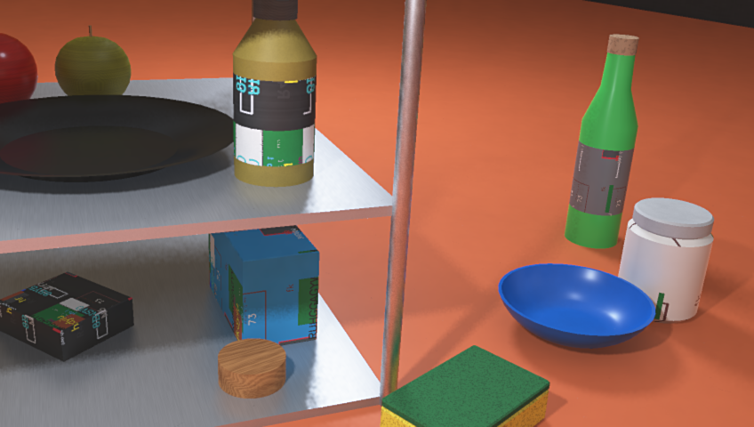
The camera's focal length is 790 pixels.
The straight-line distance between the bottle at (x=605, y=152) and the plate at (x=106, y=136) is 510 mm.
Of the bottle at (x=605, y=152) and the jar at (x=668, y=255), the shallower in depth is the jar.
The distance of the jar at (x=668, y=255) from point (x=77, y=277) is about 517 mm.
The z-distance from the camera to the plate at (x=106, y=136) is 627 mm.
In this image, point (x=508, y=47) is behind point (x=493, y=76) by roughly 390 mm.
